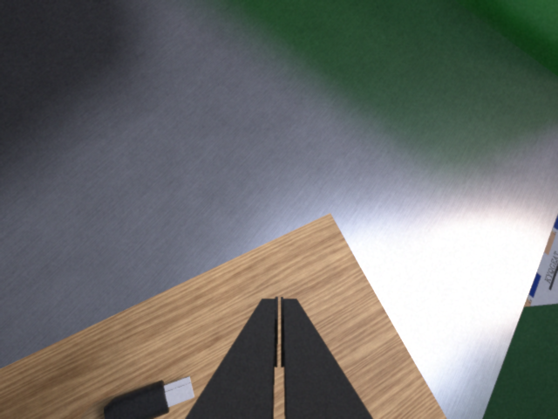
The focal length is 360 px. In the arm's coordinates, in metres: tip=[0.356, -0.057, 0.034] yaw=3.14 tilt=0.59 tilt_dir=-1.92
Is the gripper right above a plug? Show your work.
Plug: at (149, 400)
Going straight down, the gripper lands at: (235, 329)
Gap right in the picture ≈ -0.048 m
Gap up in the picture ≈ -0.039 m
Picture right, in the arm's axes = (cos(yaw), sin(yaw)) = (cos(3.14), sin(3.14)) = (-1.000, 0.002)
Picture up, in the arm's axes = (-sin(yaw), cos(yaw)) = (-0.002, -1.000)
Move = gap right × picture right + gap up × picture up = -0.048 × (-1.000, 0.002) + (-0.039) × (-0.002, -1.000) = (0.048, 0.039) m
Goal = tip + move = (0.356, -0.057) + (0.048, 0.039) = (0.404, -0.018) m
Length of the move = √(0.048² + 0.039²) = 0.062 m
Lined up (within 0.02 m)? 0.062 ≥ 0.02, so no
